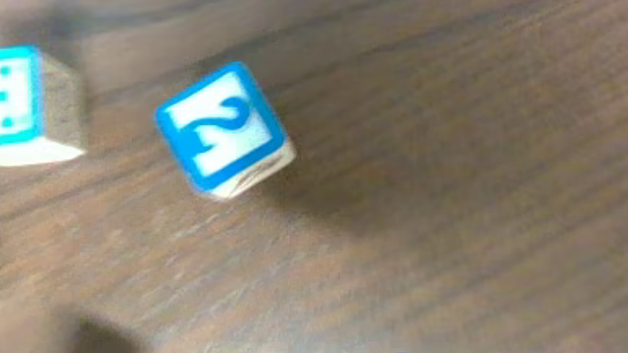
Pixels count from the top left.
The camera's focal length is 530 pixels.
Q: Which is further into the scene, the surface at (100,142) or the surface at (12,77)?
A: The surface at (100,142).
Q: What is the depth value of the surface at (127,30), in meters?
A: 0.192 m.
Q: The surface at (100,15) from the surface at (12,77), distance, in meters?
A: 0.046 m.
